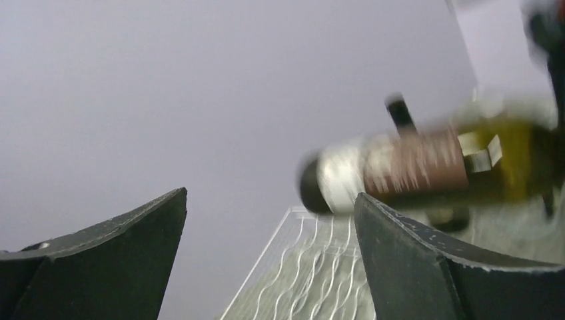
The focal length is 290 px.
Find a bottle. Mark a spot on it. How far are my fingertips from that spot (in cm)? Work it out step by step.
Where the fingertips would meet: at (269, 195), depth ≈ 14.9 cm
Bottle: at (487, 163), depth ≈ 19.7 cm
Ahead = object depth - fingertip depth = 19.7 - 14.9 = 4.8 cm
Right of the fingertips ≈ 14.8 cm
Down from the fingertips ≈ -1.7 cm
Straight-line distance = √(ahead² + right² + down²) = √(4.8² + 14.8² + (-1.7)²) = 15.7 cm
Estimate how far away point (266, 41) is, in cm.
63.4
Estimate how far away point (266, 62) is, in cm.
64.5
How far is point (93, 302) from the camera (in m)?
0.073
